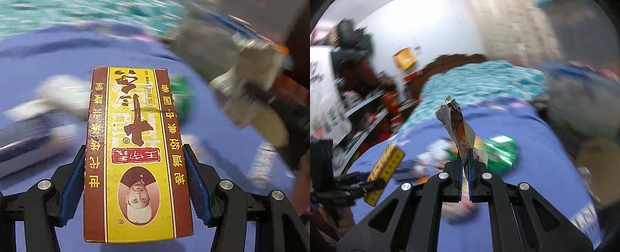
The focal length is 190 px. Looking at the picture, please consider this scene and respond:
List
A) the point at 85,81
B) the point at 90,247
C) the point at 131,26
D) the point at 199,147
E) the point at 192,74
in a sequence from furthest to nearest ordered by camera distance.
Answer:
the point at 131,26, the point at 192,74, the point at 85,81, the point at 199,147, the point at 90,247

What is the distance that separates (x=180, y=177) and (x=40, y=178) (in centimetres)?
18.9

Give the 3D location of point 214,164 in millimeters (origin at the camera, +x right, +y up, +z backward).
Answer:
(103, -66, -302)

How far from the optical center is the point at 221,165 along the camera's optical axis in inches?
11.97

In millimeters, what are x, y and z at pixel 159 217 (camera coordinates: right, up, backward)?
(3, -48, -88)

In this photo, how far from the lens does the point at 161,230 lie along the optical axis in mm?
85

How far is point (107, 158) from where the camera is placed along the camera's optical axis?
0.323 ft

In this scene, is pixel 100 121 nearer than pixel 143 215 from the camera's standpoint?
No

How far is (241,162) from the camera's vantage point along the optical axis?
1.061 ft

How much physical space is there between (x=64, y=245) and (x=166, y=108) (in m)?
0.18

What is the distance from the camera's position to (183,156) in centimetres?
10.9

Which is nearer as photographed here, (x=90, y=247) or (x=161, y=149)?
(x=161, y=149)

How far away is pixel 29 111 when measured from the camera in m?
0.26

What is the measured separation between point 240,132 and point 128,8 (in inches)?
30.92

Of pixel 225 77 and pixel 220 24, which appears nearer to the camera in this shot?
pixel 225 77

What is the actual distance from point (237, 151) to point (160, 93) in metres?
0.28

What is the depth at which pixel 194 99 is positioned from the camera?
0.41m

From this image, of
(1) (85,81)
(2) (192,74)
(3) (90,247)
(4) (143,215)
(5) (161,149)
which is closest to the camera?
(4) (143,215)

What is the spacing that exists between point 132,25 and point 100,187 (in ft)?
1.94

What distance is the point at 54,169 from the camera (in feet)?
0.70

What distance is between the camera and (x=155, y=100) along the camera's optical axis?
0.12 m

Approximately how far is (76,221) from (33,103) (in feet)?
0.70

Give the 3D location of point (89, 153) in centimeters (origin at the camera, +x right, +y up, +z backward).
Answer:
(-3.6, -1.6, -9.7)
